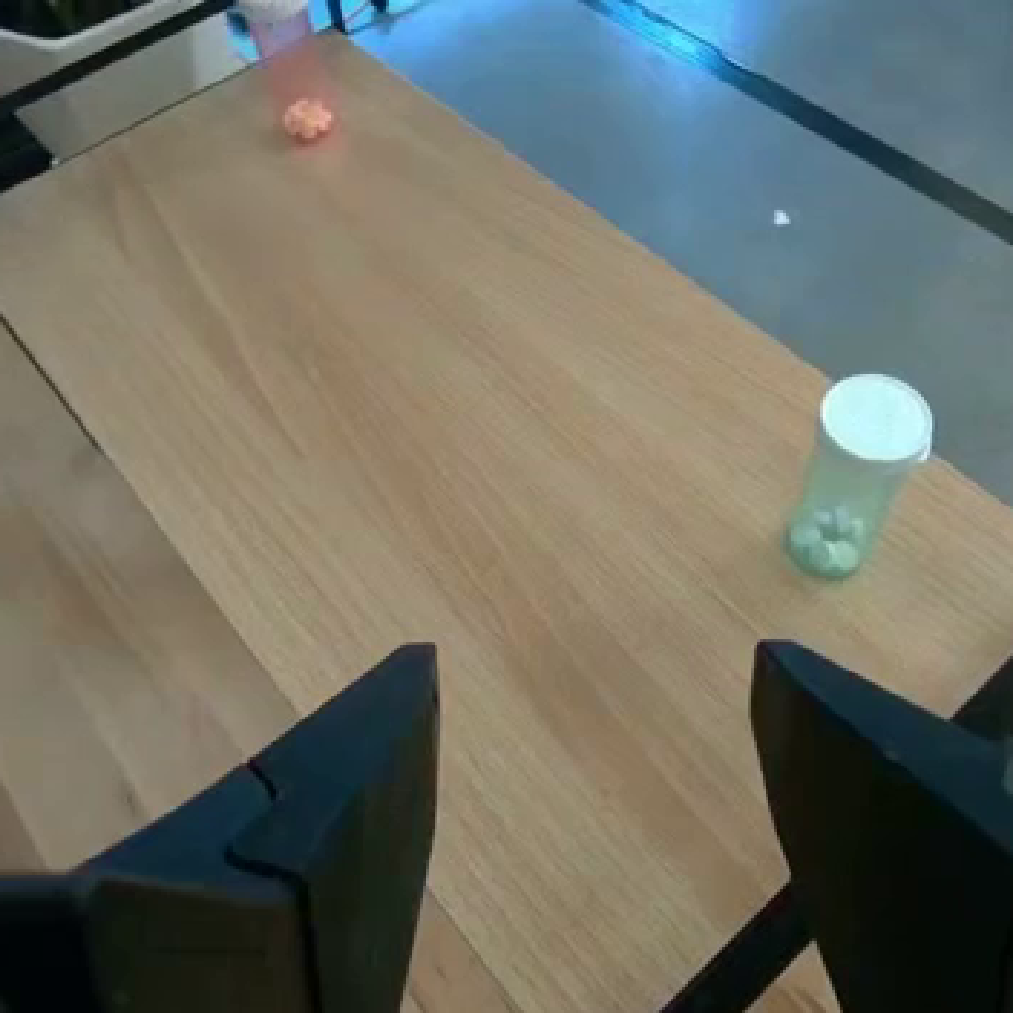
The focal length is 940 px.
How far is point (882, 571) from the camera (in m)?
0.270
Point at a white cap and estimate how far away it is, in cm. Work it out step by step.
Pixel: (870, 415)
Edges: (821, 421), (930, 421)
Apparent size = 930 - 821 = 109 px
Real size ~ 2.5 cm
Depth = focal length * real size / apparent size = 940 * 2.5 / 109 = 21.6 cm
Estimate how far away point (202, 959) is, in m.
0.045
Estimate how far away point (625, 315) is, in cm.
32.8
